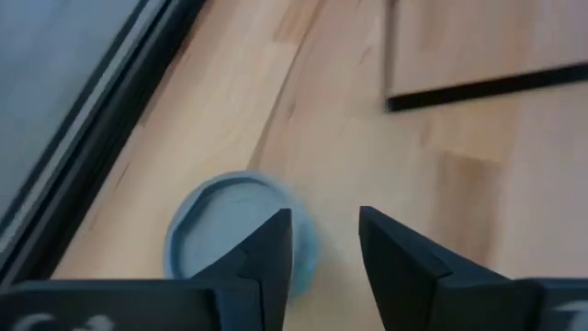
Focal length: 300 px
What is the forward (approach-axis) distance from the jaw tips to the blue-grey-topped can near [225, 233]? Roughly 2.3 centimetres ahead of the tips.
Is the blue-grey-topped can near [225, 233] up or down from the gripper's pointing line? It's down.
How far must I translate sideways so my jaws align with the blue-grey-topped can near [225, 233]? From here, 4.3 centimetres left.
